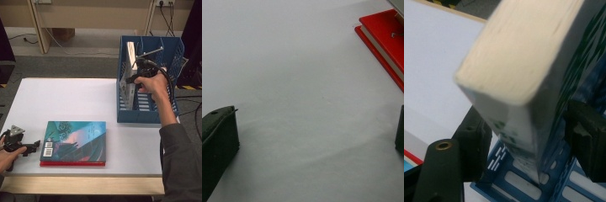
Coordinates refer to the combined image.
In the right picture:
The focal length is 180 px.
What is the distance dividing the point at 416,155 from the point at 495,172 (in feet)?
0.470

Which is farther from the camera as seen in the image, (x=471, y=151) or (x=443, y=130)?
(x=443, y=130)

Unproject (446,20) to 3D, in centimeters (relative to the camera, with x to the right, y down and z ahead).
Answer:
(-13.7, -18.9, 43.4)

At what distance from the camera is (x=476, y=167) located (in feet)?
0.252

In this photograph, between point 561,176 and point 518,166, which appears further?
point 518,166

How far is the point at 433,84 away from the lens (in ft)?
1.196

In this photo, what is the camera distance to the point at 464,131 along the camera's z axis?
0.240 ft

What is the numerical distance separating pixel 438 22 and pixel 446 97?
0.205 metres

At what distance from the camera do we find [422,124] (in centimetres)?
33.2

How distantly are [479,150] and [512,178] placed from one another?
0.217m

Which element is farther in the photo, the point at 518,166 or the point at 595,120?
the point at 518,166

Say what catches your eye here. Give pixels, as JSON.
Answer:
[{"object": "white book", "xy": [523, 72]}]

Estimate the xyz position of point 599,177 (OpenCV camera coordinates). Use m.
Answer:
(0.039, 0.032, 0.074)

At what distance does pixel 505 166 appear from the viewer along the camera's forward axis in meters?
0.277

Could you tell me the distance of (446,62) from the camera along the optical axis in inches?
15.10

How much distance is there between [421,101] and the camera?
35.3 cm

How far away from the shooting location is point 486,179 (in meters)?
0.235
